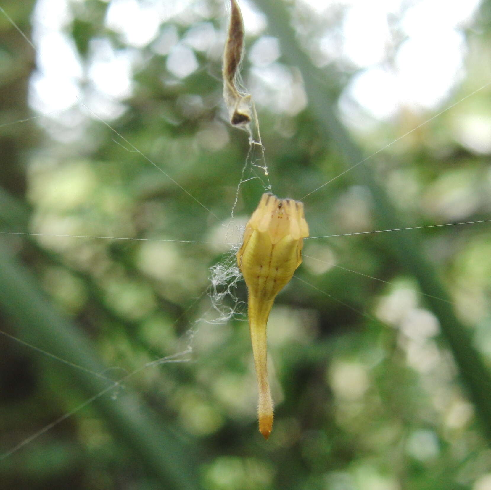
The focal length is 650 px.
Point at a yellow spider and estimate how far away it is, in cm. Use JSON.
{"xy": [268, 277], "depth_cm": 6.1}
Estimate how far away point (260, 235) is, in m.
0.059
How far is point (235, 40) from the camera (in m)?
0.058
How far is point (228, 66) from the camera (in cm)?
5.9
